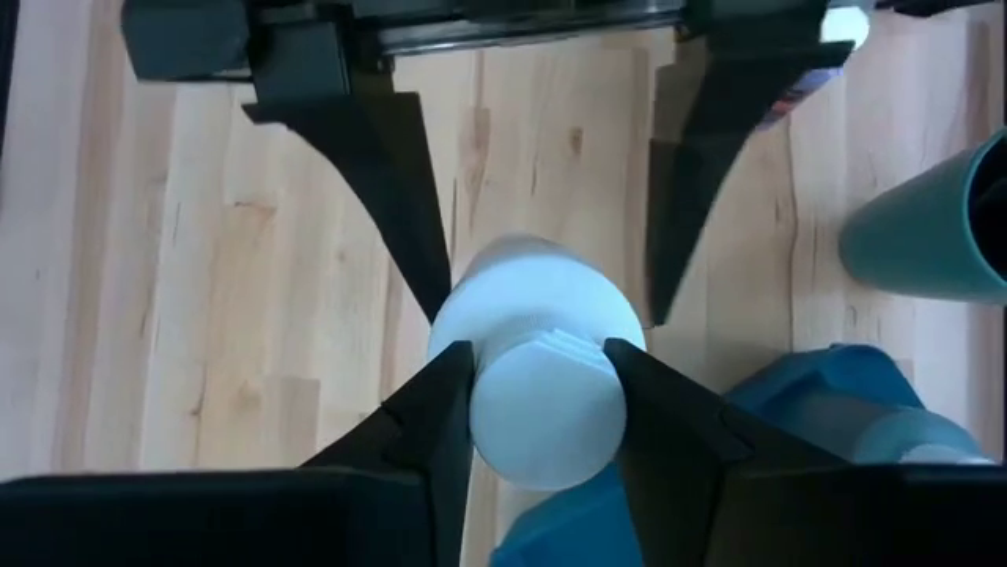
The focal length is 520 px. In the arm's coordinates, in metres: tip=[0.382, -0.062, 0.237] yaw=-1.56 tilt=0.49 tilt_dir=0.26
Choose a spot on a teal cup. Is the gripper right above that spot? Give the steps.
Teal cup: pixel (924, 237)
Where the gripper would land: (550, 369)
Offset right in the picture ≈ 0.174 m
Offset up in the picture ≈ 0.055 m
Picture right, in the arm's axes = (cos(yaw), sin(yaw)) = (cos(-1.56), sin(-1.56)) = (0.011, -1.000)
Picture up, in the arm's axes = (-sin(yaw), cos(yaw)) = (1.000, 0.011)
Move = offset right × picture right + offset up × picture up = 0.174 × (0.011, -1.000) + 0.055 × (1.000, 0.011) = (0.057, -0.173) m
Goal = tip + move = (0.382, -0.062) + (0.057, -0.173) = (0.439, -0.235) m
Distance to move = √(0.057² + (-0.173)²) = 0.182 m
Lined up (within 0.02 m)? 0.182 ≥ 0.02, so no
